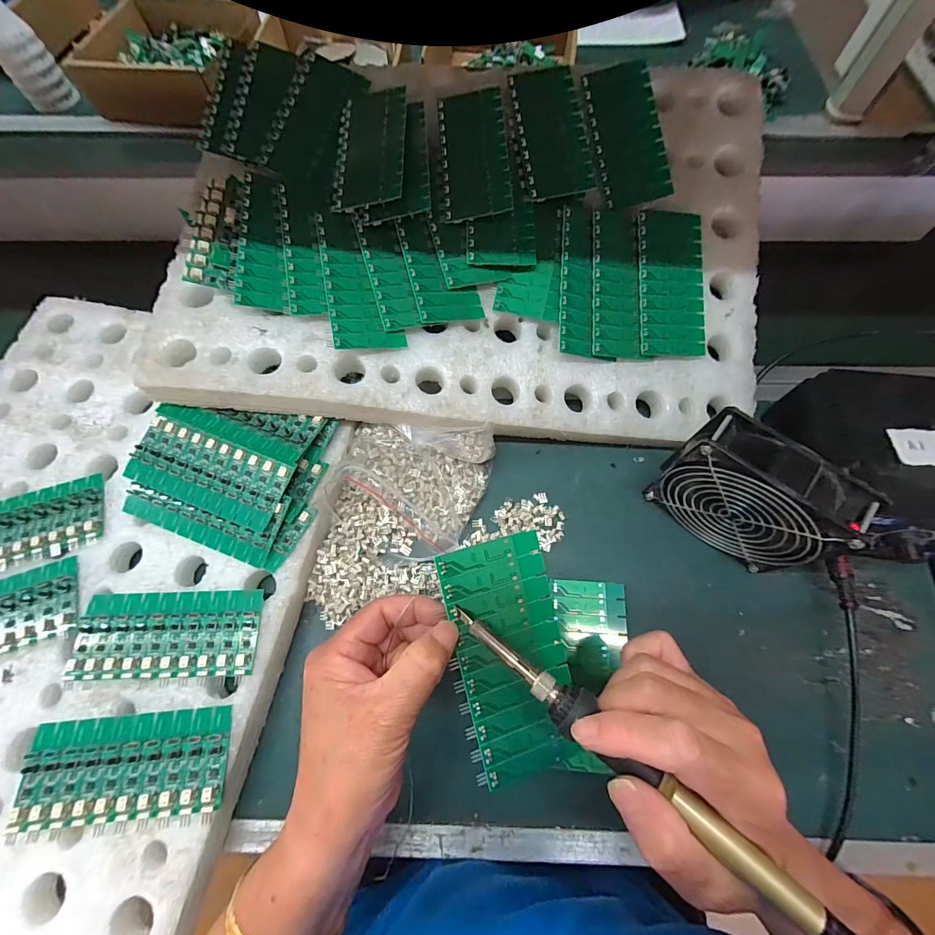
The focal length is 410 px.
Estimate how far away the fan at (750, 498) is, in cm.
33.2
